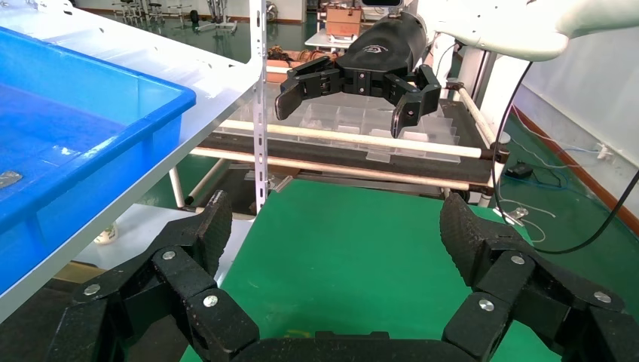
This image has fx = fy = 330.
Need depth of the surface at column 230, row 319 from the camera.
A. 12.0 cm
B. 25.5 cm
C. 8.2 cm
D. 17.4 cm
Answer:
C. 8.2 cm
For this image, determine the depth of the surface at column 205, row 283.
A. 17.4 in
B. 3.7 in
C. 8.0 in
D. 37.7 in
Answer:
B. 3.7 in
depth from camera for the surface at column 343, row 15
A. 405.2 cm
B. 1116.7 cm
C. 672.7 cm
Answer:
A. 405.2 cm
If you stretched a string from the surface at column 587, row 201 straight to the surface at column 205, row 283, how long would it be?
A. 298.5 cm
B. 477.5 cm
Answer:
A. 298.5 cm
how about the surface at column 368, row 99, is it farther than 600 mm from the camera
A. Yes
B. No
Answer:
A. Yes
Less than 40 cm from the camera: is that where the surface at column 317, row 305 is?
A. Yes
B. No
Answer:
B. No
